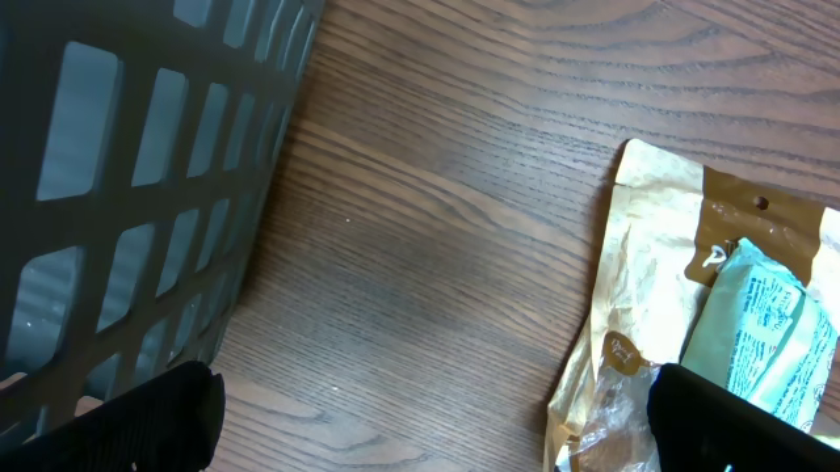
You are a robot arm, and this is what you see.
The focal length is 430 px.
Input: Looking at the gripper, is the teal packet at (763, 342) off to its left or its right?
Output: Right
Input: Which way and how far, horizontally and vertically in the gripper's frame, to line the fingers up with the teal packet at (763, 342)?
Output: Right by 6.1 inches, down by 2.2 inches
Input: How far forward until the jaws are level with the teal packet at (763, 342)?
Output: Approx. 3.2 inches
